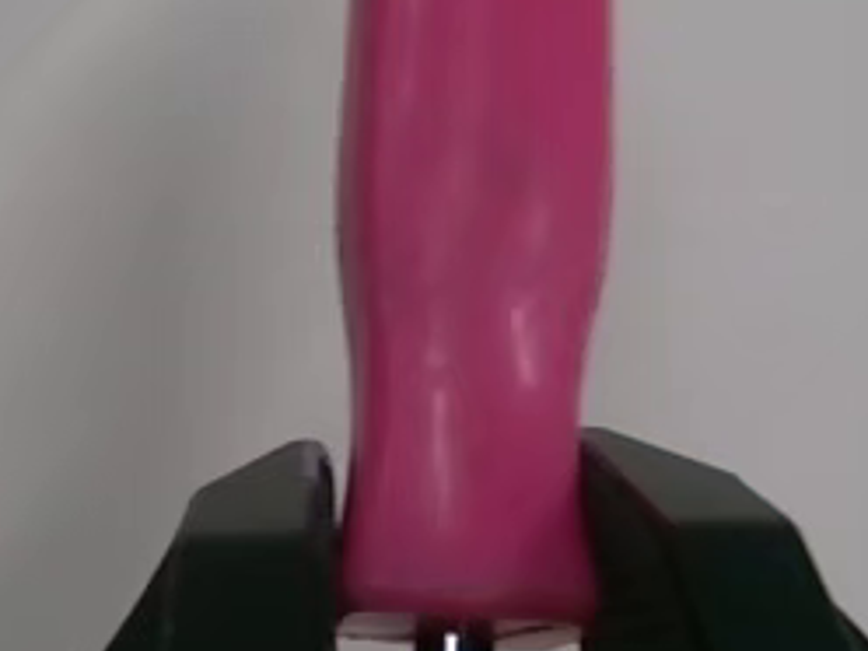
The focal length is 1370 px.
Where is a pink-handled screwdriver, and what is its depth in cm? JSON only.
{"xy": [477, 82], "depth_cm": 9.9}
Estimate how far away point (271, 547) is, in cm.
7.9
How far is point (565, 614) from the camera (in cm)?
9.1
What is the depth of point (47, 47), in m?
0.186
